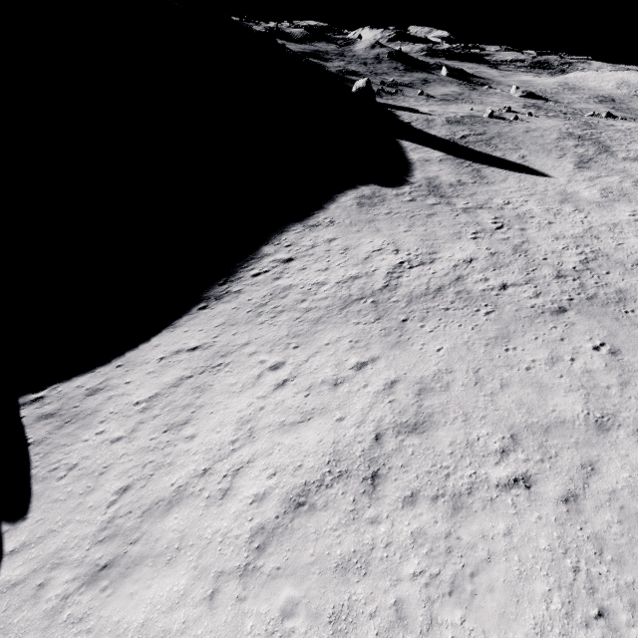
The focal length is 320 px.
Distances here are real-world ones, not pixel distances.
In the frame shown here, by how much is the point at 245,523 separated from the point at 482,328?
12.0m

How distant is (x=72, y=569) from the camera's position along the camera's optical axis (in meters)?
7.84

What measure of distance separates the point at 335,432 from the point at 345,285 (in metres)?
9.05

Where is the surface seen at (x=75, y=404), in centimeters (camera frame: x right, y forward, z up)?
(-903, 1182, -316)

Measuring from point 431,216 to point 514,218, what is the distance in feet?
21.8

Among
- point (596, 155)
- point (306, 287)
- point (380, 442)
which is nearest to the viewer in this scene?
point (380, 442)

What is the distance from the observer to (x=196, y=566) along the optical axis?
25.7 feet

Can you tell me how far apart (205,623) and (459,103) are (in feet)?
307

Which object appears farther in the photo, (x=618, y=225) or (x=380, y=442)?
(x=618, y=225)

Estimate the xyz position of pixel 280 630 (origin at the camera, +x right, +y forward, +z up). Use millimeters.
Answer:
(-813, 6758, -6599)

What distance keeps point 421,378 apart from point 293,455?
5537mm

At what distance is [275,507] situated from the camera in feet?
28.9

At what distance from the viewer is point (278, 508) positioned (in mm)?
8789

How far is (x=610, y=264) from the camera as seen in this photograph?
18.8 m

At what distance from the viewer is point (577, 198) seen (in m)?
28.9

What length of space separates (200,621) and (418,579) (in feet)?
16.1

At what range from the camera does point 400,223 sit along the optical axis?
2378 centimetres

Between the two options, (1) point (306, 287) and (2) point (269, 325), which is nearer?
(2) point (269, 325)

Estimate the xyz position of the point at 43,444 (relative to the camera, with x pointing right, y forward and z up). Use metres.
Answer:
(-9.09, 10.52, -4.13)

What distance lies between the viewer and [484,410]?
10797 mm

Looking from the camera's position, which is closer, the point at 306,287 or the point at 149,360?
the point at 149,360

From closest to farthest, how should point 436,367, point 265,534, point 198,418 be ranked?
point 265,534
point 198,418
point 436,367

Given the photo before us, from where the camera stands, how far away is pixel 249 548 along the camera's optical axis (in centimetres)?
807
